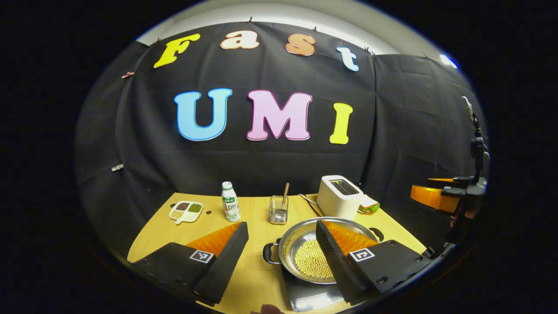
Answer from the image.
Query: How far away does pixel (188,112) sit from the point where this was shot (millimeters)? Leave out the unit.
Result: 611
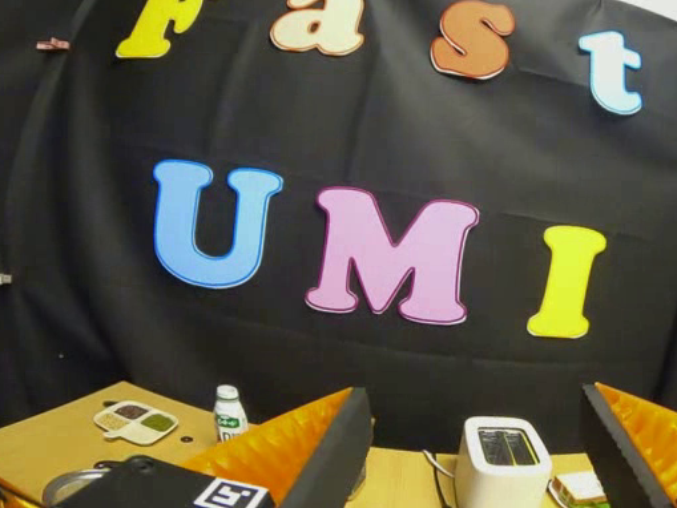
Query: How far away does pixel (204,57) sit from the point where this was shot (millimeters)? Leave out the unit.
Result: 1002
